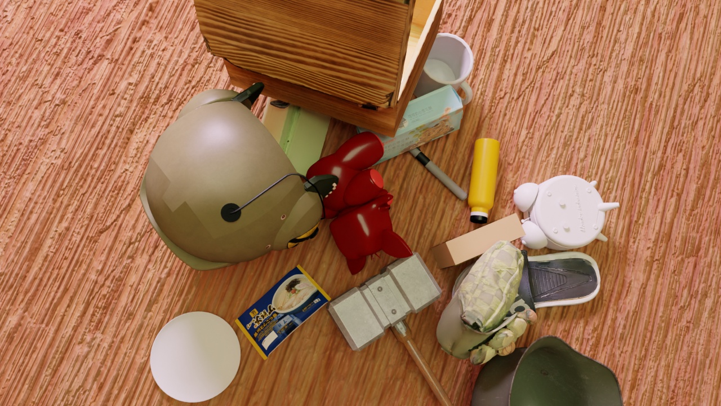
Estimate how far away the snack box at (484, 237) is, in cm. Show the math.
Edges: (435, 260), (521, 224)
Physical size ~ 15.3 cm
Apparent size = sqrt((521 - 435)**2 + (260 - 224)**2) = 93 px
Focal length ~ 520 px
Distance from the camera = focal length * physical size / apparent size = 520 * 15.3 / 93 = 85.5 cm
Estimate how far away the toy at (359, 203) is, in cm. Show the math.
Edges: (359, 133), (400, 258)
Physical size ~ 20.5 cm
Apparent size = sqrt((400 - 359)**2 + (258 - 133)**2) = 132 px
Distance from the camera = focal length * physical size / apparent size = 520 * 20.5 / 132 = 80.8 cm
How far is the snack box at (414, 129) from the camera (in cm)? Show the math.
Edges: (377, 137), (462, 102)
Physical size ~ 15.3 cm
Apparent size = sqrt((462 - 377)**2 + (137 - 102)**2) = 92 px
Distance from the camera = focal length * physical size / apparent size = 520 * 15.3 / 92 = 86.5 cm
